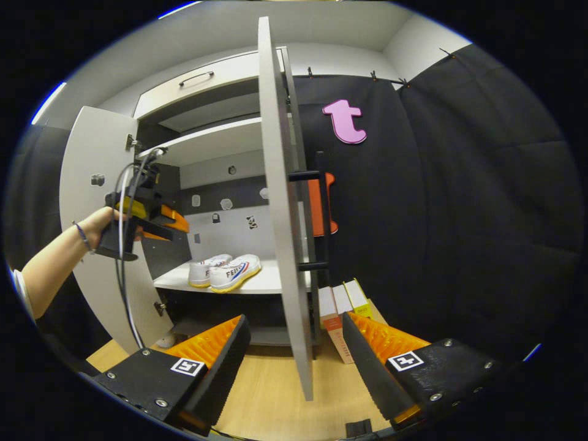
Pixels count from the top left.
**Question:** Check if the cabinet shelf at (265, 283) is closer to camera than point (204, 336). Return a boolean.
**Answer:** False

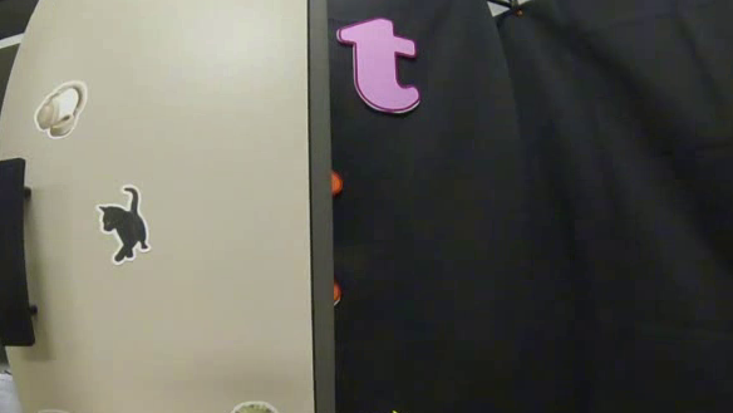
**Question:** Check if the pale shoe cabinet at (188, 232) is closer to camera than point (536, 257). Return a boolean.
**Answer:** True

